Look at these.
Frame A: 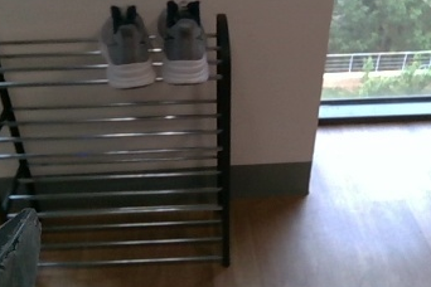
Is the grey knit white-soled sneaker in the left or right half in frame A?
left

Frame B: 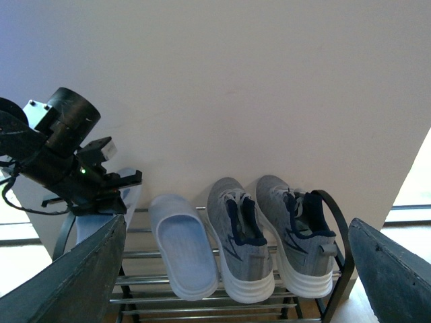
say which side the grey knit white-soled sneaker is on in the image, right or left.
right

